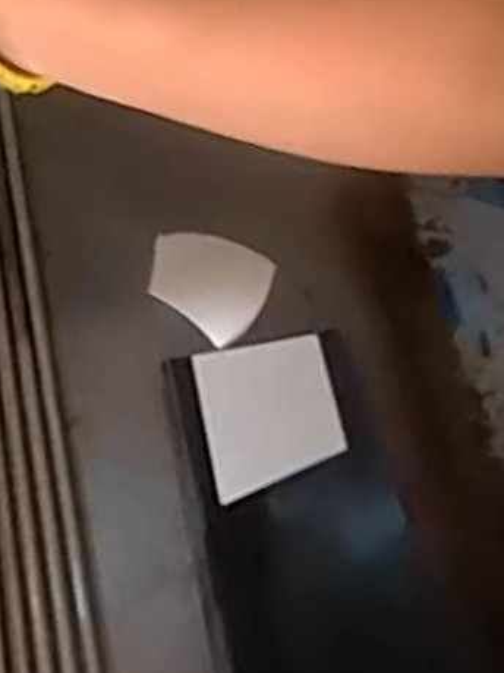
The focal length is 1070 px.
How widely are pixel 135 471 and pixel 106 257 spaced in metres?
0.115

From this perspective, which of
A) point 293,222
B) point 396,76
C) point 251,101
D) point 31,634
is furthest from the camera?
point 293,222

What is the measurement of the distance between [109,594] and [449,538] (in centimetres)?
16.1

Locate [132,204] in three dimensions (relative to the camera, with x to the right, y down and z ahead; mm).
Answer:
(-64, -71, 567)

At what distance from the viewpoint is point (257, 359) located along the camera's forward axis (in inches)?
21.33

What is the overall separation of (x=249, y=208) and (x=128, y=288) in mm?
78

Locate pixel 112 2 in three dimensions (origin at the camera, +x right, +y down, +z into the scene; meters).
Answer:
(-0.051, -0.121, 0.375)

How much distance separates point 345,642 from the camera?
20.04 inches

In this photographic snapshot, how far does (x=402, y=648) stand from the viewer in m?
0.507

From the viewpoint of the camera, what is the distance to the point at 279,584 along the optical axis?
516 millimetres

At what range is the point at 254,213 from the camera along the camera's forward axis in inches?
22.28

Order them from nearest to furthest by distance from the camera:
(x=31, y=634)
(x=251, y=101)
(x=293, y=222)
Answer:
(x=251, y=101) < (x=31, y=634) < (x=293, y=222)

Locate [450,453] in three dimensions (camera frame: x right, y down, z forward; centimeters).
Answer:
(9.4, 5.5, 52.8)

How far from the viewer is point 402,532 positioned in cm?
52.0

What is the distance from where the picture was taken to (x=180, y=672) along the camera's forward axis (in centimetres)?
50.0

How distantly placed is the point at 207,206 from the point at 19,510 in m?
0.182

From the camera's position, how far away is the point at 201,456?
0.532 metres

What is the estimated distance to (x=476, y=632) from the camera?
1.664ft

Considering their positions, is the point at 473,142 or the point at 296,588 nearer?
the point at 473,142

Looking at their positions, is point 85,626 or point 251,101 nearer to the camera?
point 251,101

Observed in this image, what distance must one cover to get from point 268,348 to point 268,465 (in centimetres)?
5.8

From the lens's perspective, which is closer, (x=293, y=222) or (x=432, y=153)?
(x=432, y=153)
